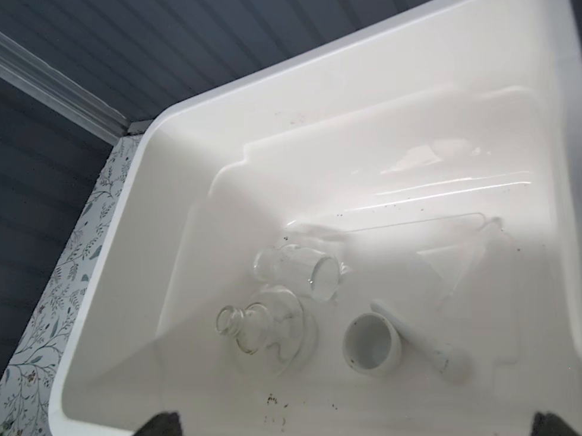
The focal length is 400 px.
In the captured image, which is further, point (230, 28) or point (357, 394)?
point (230, 28)

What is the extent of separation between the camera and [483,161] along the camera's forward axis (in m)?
0.307

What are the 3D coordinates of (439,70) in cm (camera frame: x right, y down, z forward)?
(9.7, -9.0, 24.5)

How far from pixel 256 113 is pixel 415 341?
214mm

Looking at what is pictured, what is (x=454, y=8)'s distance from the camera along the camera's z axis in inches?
8.21

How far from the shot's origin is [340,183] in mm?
386

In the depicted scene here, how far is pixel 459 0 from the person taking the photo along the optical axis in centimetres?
20.6

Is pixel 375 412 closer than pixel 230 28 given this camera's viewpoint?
Yes

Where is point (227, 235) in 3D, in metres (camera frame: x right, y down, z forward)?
(-0.057, 0.016, 0.403)

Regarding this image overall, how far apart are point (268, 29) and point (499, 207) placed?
13.07 inches

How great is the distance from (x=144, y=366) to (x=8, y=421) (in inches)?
18.24

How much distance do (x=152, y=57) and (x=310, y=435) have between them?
1.740 feet

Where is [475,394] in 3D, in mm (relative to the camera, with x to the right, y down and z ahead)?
(137, 123, 279)

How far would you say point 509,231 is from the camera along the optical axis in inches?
11.98

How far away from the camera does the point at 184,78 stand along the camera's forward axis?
0.653 m

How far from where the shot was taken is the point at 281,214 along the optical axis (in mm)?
451

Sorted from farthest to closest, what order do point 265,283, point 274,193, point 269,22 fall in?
point 269,22 > point 274,193 > point 265,283

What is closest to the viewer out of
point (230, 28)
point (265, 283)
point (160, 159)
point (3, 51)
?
point (160, 159)

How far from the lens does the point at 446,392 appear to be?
29.3cm

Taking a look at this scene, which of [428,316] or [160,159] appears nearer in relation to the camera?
[428,316]

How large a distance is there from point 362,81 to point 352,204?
6.25 inches

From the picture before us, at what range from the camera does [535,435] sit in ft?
0.287

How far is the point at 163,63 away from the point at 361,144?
42.6cm
